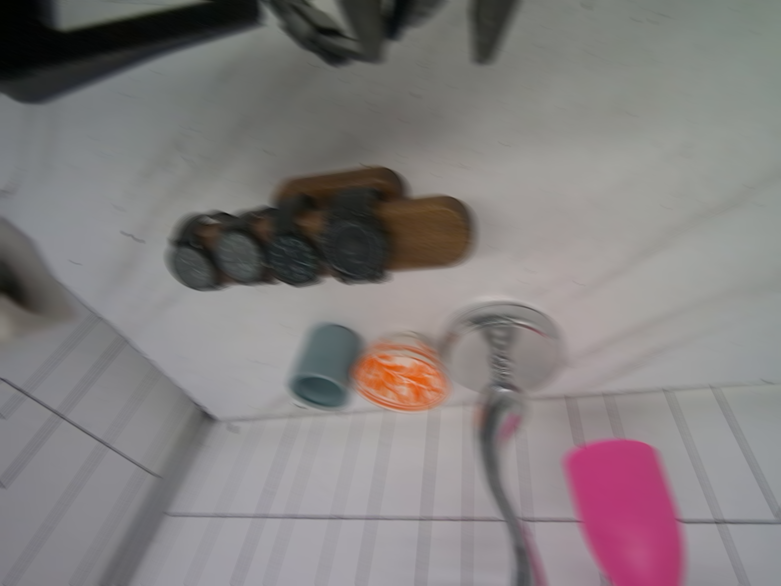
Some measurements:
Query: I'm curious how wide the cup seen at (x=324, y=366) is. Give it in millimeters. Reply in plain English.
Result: Best guess: 66 millimeters.
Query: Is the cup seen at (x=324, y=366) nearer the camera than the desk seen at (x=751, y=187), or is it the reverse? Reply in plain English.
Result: The desk is in front.
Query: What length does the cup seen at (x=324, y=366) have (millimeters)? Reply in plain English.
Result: Roughly 101 millimeters at its longest.
